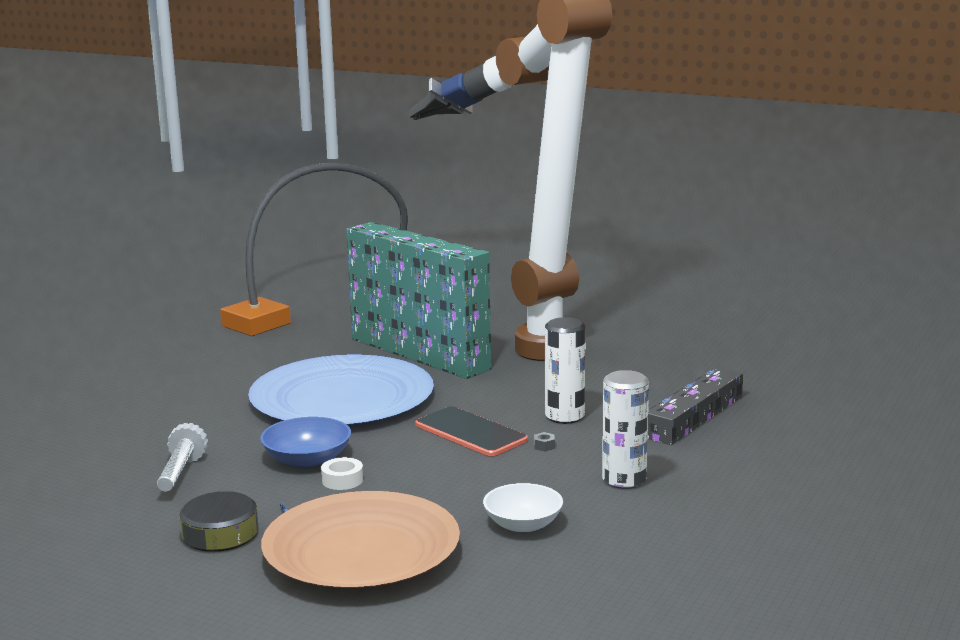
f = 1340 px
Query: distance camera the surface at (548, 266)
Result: Approx. 6.4 feet.
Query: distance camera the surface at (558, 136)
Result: Approx. 6.1 feet.
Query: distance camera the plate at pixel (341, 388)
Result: Approx. 6.2 feet.
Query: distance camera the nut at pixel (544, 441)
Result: Approx. 5.5 feet.
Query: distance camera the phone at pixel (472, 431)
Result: Approx. 5.7 feet.
